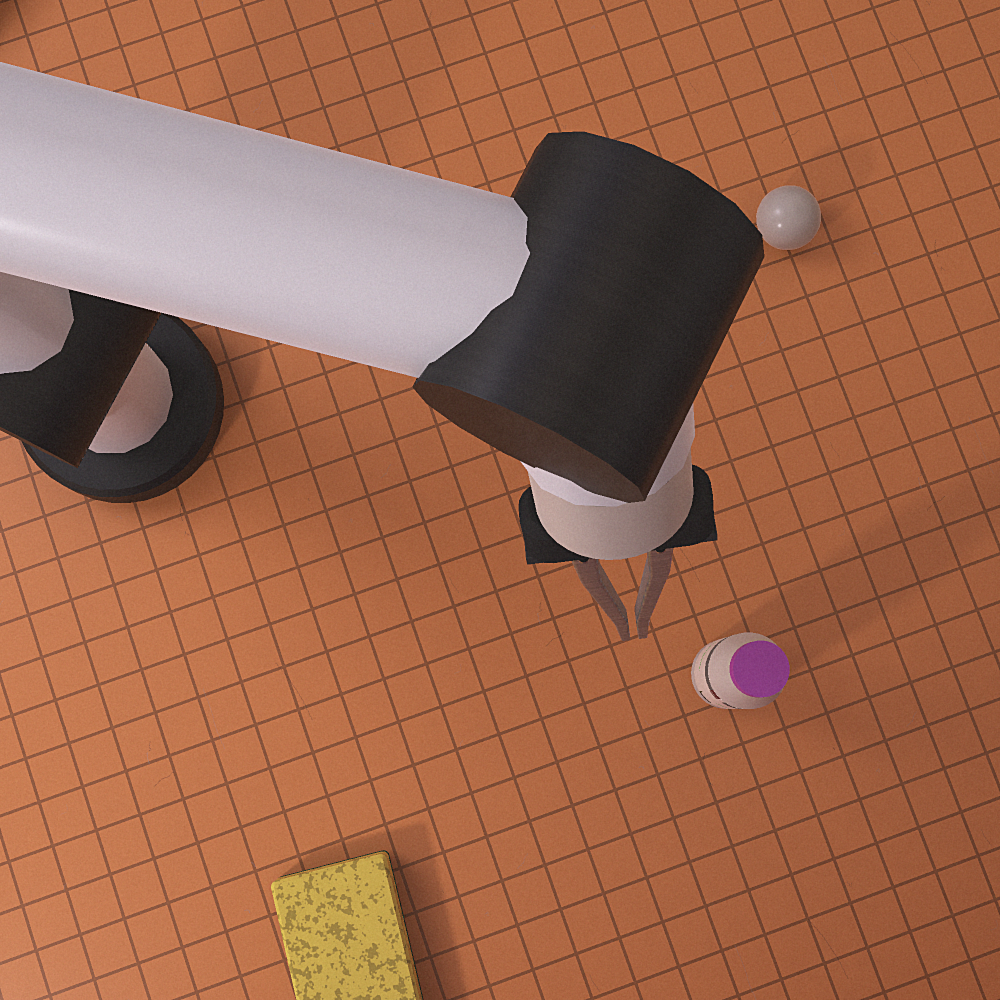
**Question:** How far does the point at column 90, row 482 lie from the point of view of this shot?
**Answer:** 919 millimeters.

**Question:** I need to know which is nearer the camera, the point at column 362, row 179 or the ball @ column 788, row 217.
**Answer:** The point at column 362, row 179.

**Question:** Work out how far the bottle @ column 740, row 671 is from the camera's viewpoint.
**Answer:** 815 millimeters.

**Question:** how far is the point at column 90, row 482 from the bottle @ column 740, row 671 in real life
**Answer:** 400 millimeters.

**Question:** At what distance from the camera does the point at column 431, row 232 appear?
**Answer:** 527 millimeters.

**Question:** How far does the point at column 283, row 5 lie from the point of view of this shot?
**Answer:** 997 millimeters.

